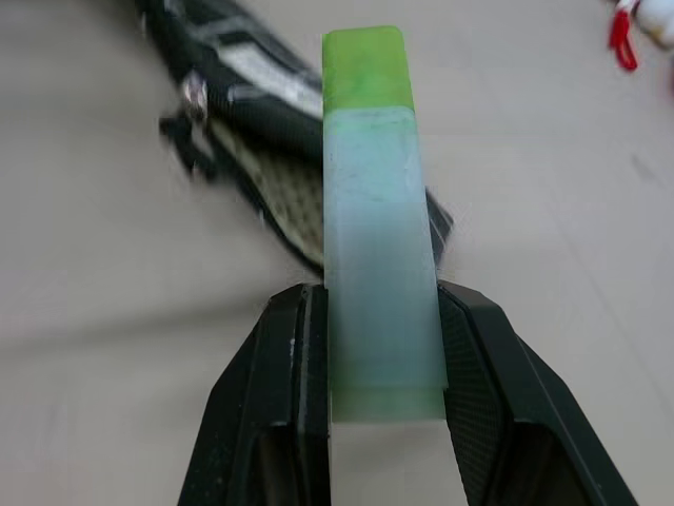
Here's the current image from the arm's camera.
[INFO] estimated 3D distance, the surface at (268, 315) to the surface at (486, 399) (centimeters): 4
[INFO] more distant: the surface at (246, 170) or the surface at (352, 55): surface at (246, 170)
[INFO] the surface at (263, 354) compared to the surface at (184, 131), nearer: surface at (263, 354)
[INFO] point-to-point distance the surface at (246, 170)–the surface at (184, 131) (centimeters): 3
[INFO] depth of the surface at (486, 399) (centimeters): 6
